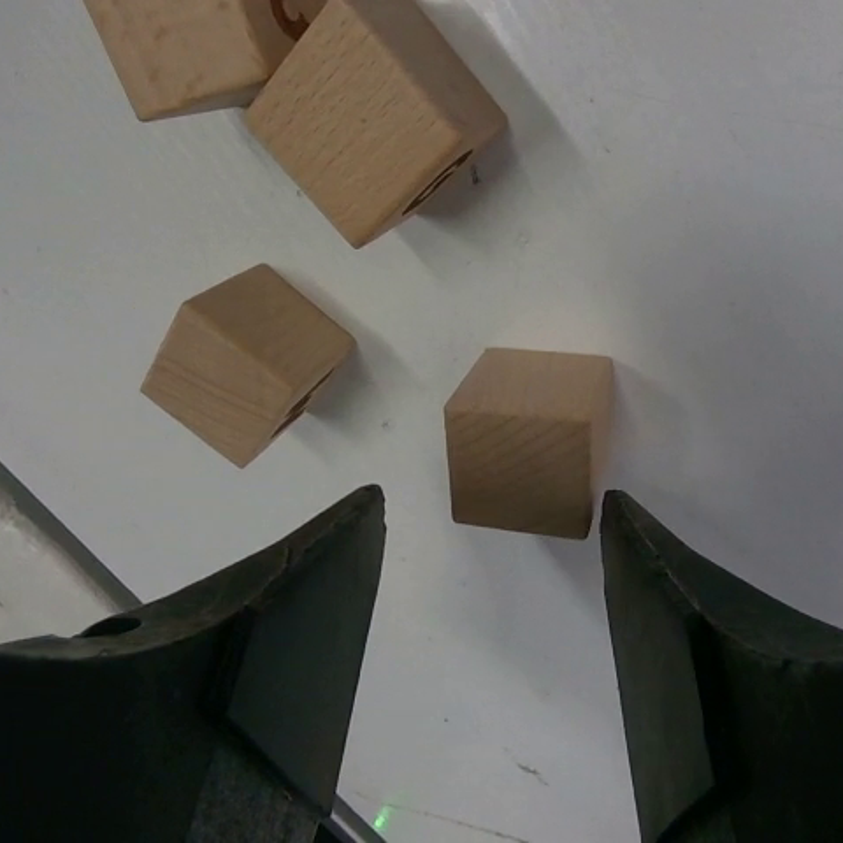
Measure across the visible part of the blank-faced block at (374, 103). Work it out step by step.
Physical span ~ 3.8 cm
Endpoints: (292, 175), (445, 41)
Span in pixels = sqrt((445 - 292)**2 + (175 - 41)**2) = 203 px
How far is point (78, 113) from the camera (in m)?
0.16
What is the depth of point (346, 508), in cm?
12.8
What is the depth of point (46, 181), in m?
0.17
